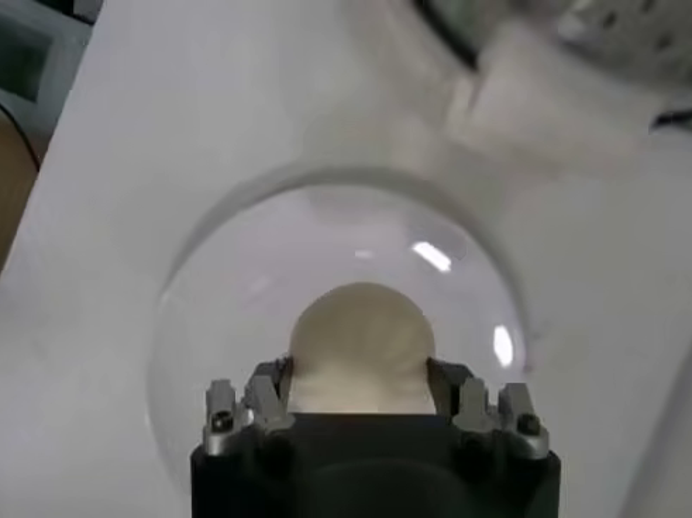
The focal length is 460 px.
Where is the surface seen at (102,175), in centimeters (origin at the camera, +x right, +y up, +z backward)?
(-19.6, 6.7, -36.6)

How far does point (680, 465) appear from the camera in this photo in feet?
1.37

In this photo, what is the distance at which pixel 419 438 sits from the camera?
0.511ft

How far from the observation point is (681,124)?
421 millimetres

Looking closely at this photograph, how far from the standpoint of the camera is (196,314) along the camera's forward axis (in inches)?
14.54

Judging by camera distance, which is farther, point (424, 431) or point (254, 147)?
point (254, 147)

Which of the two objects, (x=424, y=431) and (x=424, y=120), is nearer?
(x=424, y=431)

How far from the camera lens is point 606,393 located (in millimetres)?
431

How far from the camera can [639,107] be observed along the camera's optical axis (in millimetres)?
211

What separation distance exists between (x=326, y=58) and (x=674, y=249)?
1.182ft

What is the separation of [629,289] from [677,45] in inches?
9.13

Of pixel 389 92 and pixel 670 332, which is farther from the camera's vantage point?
pixel 670 332

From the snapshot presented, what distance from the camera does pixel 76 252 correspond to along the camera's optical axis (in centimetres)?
36.8

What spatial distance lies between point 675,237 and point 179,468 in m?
0.49

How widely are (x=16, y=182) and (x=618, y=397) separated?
3.755 feet

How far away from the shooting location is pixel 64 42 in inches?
31.06

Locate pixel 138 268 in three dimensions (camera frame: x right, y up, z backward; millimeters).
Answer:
(-170, -8, -375)

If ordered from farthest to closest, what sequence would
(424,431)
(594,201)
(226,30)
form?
(594,201)
(226,30)
(424,431)

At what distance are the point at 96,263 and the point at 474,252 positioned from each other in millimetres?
311

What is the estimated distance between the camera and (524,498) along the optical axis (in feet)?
0.43

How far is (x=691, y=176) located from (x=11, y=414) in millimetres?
628

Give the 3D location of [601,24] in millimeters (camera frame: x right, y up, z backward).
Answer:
(142, 131, -259)

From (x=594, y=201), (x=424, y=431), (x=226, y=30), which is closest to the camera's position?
(x=424, y=431)
